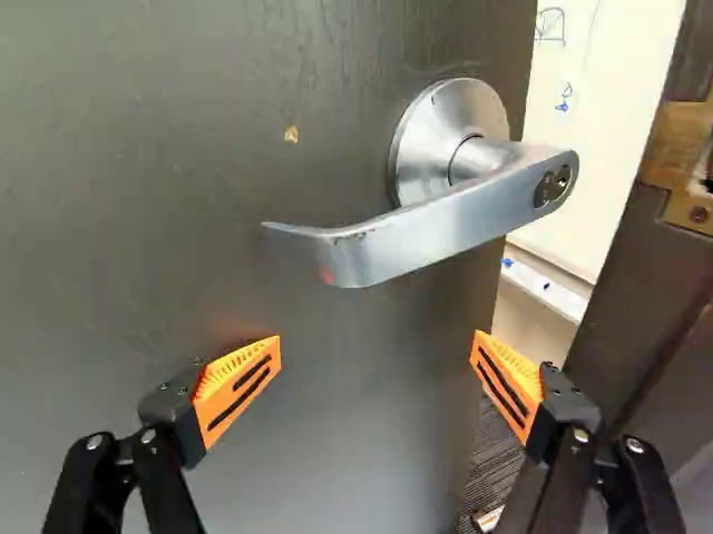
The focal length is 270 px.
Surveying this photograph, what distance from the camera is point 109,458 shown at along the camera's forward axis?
92 millimetres

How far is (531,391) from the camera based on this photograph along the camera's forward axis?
0.402 feet

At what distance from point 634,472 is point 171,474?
0.159 metres

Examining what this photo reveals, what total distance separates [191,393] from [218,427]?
23 millimetres

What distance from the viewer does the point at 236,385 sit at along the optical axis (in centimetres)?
14.1

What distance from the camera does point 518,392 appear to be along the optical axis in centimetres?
12.8

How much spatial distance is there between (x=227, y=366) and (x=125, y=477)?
0.054m

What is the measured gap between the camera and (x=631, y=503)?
0.086m

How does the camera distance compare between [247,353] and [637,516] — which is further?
[247,353]

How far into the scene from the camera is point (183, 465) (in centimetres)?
9.1

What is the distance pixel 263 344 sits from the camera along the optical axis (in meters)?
0.158

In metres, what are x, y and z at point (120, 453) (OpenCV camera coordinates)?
(-0.093, 0.066, 0.097)

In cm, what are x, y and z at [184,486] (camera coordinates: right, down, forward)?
(-6.0, 6.9, 8.5)

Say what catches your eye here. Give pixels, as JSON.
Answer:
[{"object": "curved silver metal handle", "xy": [446, 235]}]

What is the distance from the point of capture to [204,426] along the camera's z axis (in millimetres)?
115
